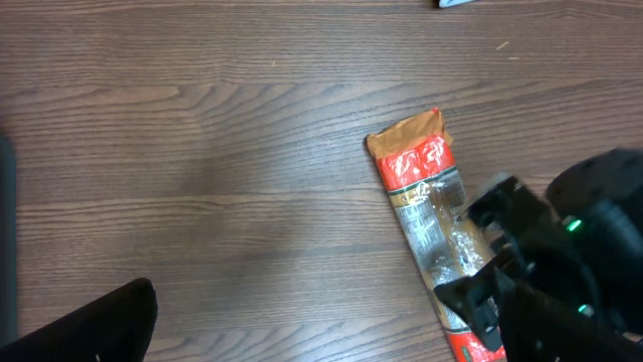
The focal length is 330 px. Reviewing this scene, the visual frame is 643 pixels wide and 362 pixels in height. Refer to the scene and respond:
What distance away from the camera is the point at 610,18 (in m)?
0.424

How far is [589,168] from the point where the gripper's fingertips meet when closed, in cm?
21.0

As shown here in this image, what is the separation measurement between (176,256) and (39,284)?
148 mm

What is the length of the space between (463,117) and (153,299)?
402 millimetres

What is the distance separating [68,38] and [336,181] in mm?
332

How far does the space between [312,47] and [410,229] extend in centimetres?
24.1

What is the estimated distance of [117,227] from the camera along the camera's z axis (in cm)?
36.2

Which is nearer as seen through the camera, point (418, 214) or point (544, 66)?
point (418, 214)

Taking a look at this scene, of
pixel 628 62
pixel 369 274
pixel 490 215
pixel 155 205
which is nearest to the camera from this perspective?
pixel 490 215

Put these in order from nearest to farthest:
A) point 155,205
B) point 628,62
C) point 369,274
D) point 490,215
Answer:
point 490,215
point 155,205
point 369,274
point 628,62

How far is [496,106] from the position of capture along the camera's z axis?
0.410 meters

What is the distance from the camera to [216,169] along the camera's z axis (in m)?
0.372

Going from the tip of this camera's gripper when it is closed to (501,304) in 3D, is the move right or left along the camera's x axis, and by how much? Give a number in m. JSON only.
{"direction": "right", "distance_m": 0.050}

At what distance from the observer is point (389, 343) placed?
40.3 centimetres

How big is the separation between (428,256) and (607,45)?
36.8 cm

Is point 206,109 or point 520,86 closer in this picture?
point 206,109

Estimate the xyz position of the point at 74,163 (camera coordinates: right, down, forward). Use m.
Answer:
(-0.274, -0.021, 0.355)

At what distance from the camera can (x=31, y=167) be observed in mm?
350

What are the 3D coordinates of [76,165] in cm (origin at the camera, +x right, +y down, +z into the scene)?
(-27.1, -1.9, 35.5)

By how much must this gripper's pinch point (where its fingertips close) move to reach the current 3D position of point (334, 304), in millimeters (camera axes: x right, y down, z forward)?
(14, 113, 298)

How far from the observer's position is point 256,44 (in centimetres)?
37.3

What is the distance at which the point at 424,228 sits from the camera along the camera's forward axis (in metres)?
0.374

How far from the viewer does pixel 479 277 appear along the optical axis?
281mm

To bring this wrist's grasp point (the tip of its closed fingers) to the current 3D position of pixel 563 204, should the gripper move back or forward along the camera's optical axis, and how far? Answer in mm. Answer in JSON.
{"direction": "forward", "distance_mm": 103}

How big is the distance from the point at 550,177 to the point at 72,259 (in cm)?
58.5

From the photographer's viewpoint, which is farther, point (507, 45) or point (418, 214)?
point (507, 45)

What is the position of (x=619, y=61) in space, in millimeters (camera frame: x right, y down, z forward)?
(392, -159, 428)
